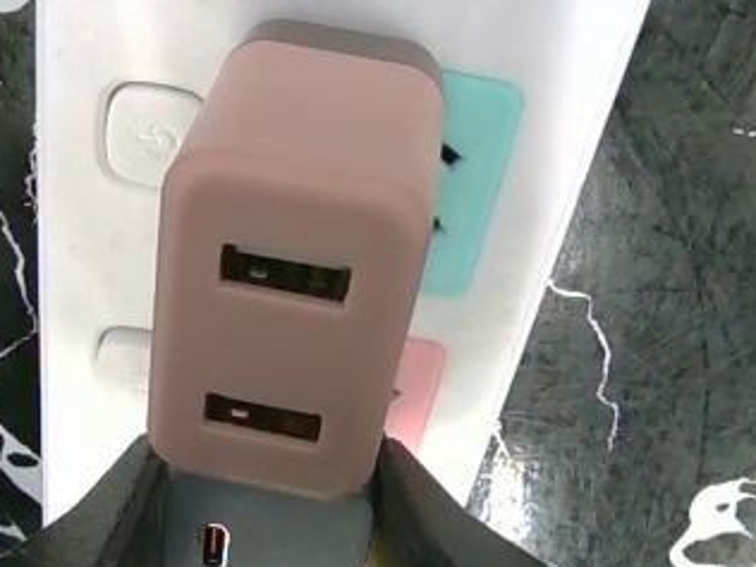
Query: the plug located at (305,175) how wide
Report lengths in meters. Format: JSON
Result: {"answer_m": 0.028}
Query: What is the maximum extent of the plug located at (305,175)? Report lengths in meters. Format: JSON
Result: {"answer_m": 0.059}
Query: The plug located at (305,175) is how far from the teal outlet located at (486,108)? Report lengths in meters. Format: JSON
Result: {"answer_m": 0.042}
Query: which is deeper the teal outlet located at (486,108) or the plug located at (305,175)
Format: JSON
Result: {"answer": "teal outlet"}
